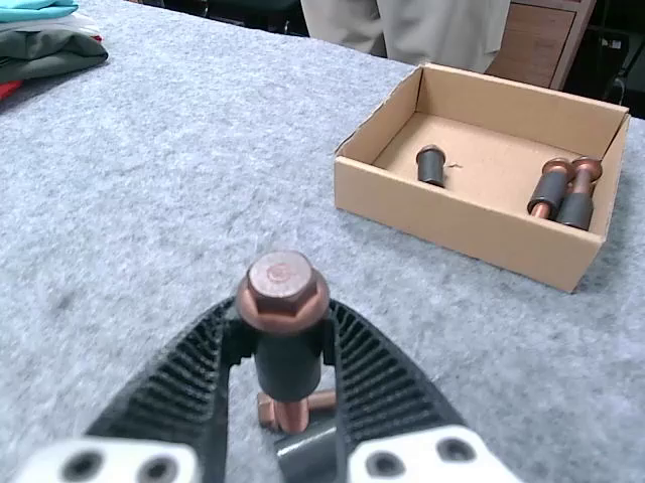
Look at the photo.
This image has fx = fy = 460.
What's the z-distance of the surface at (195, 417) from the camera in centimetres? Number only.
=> 8.6
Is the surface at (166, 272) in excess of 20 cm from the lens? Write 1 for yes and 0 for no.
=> 1
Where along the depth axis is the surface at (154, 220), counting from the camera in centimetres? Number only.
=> 31.0
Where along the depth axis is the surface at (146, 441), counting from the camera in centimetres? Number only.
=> 7.9
